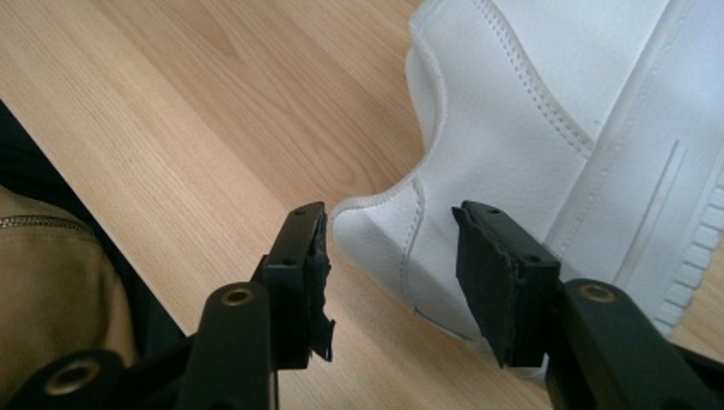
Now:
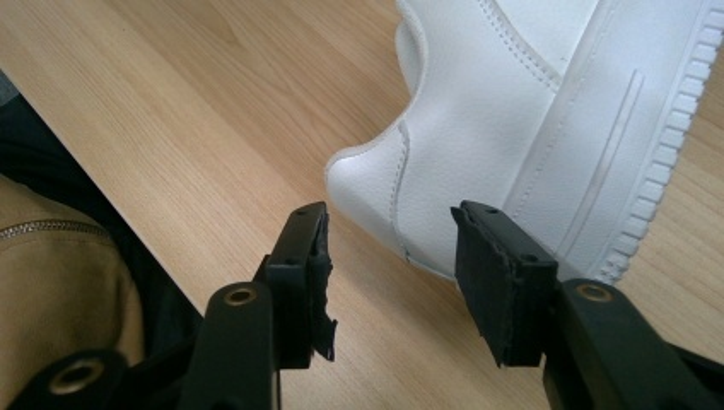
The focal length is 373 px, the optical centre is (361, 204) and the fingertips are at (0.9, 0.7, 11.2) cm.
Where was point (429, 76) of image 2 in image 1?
[447, 127]
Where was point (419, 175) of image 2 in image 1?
[433, 237]
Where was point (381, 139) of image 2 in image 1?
[393, 193]
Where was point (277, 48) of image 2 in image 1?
[278, 63]
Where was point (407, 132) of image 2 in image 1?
[422, 191]
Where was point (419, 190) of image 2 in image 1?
[432, 253]
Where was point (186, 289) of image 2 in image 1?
[178, 318]
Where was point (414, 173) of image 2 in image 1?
[428, 235]
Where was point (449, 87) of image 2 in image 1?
[470, 145]
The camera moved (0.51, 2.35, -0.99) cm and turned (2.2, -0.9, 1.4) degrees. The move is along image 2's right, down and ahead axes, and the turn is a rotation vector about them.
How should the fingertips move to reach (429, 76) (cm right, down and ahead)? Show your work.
Match in image 1: (447, 127)
Lens distortion: small
Corrected for the turn = (447, 127) rotated by (-2.2, 0.9, -1.4) degrees = (451, 139)
Parallax in y = 139 − 76 = 63 px
Pixels from centre = 139 − 204 = -65 px
Depth = (focal length × move down − pixels from centre × move ahead) ÷ parallax = (373 × 2.35 − (-65) × (-0.99)) ÷ 63 = (876.55 − 64.35) ÷ 63 = 812.2 ÷ 63 = 12.9 cm
Right of the camera = (x − centre x) × depth ÷ focal length = (429 − 361) × 12.9 ÷ 373 = 2.4 cm
Down from the camera = (y − centre y) × depth ÷ focal length = (76 − 204) × 12.9 ÷ 373 = -4.4 cm
From the fingertips = (right, down, depth) − fingertips = (2.4, -4.4, 12.9) − (0.9, 0.7, 11.2) = (1.5, -5.1, 1.7) cm
Between the fingers? no
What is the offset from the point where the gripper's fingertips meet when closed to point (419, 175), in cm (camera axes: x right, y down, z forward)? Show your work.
Match in image 1: (433, 237)
Lens distortion: small
Corrected for the turn = (433, 237) rotated by (-2.2, 0.9, -1.4) degrees = (440, 250)
Parallax in y = 250 − 175 = 75 px
Pixels from centre = 250 − 204 = 46 px
Depth = (focal length × move down − pixels from centre × move ahead) ÷ parallax = (373 × 2.35 − 46 × (-0.99)) ÷ 75 = (876.55 − (-45.54)) ÷ 75 = 922.09 ÷ 75 = 12.3 cm
Right of the camera = (x − centre x) × depth ÷ focal length = (419 − 361) × 12.3 ÷ 373 = 1.9 cm
Down from the camera = (y − centre y) × depth ÷ focal length = (175 − 204) × 12.3 ÷ 373 = -1.0 cm
From the fingertips = (right, down, depth) − fingertips = (1.9, -1.0, 12.3) − (0.9, 0.7, 11.2) = (1.0, -1.7, 1.1) cm
Between the fingers? no
